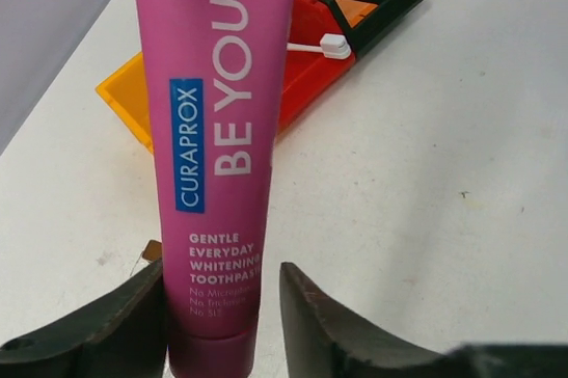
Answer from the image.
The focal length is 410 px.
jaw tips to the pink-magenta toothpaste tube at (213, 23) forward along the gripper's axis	0.9 cm.
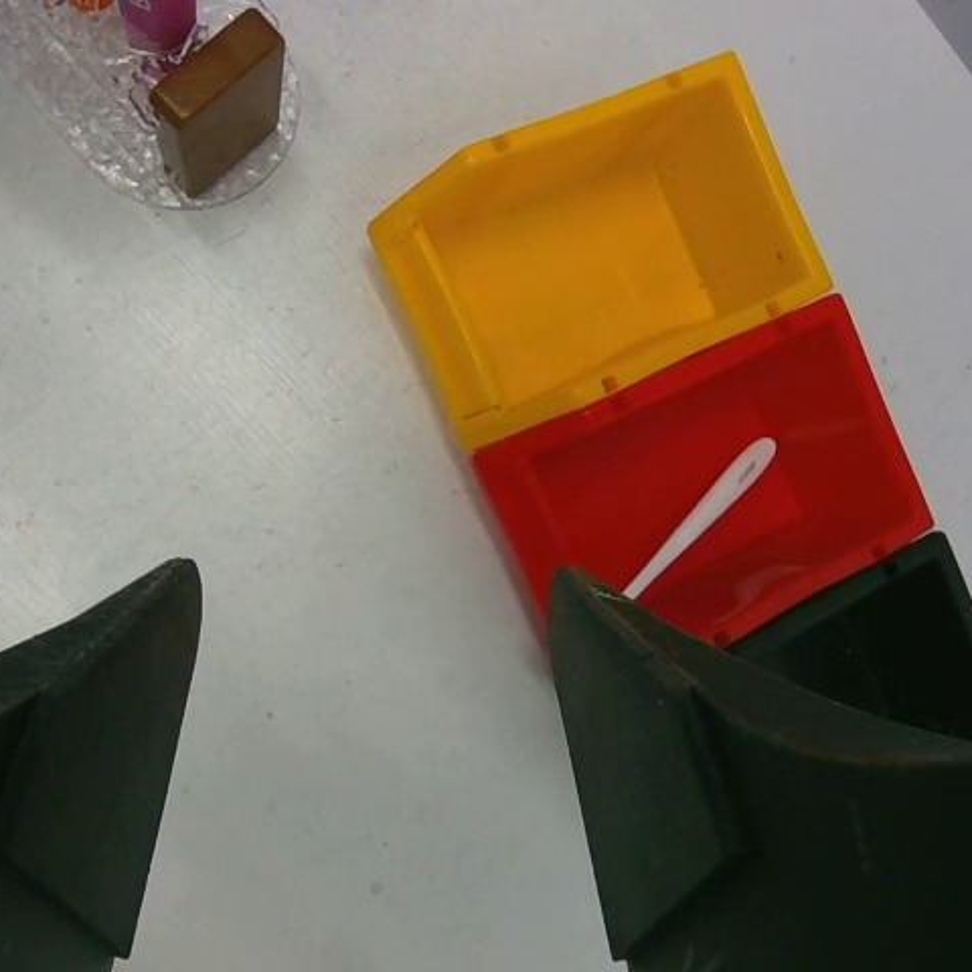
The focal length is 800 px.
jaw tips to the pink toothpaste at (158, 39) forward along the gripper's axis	26.4 cm.
